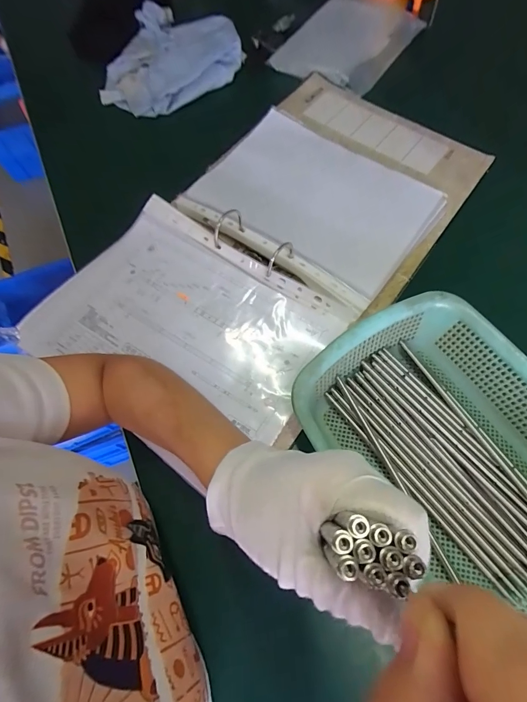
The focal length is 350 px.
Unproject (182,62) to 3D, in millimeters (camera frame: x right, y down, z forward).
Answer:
(-121, -443, 558)

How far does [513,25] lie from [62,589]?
1.240 meters

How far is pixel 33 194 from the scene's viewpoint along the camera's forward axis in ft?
5.382

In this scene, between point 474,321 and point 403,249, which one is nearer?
point 474,321

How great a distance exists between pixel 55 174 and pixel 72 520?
1.006 meters

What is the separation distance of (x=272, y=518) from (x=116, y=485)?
0.152 meters

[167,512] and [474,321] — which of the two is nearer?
[474,321]

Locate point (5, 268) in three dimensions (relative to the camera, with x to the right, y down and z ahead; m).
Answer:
(-0.854, -0.272, 1.229)

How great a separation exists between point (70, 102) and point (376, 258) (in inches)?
28.89

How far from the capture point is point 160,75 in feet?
1.868

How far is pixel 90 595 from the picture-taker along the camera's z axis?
0.210 metres

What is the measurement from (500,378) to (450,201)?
0.277 metres

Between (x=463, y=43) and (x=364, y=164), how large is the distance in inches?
26.37

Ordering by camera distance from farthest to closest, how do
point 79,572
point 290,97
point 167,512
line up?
1. point 290,97
2. point 167,512
3. point 79,572

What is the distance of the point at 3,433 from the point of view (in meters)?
0.227

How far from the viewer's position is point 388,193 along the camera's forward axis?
0.492 m

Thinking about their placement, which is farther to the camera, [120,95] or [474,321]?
[120,95]

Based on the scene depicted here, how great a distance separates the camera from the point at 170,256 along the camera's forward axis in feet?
1.438

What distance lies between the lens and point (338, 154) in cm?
51.3

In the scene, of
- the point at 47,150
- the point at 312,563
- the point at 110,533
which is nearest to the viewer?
the point at 312,563

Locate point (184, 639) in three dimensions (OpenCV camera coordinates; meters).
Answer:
(-0.051, 0.191, 0.228)

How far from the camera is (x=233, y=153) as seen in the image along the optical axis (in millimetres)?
509

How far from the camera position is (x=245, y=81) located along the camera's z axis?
0.592 m
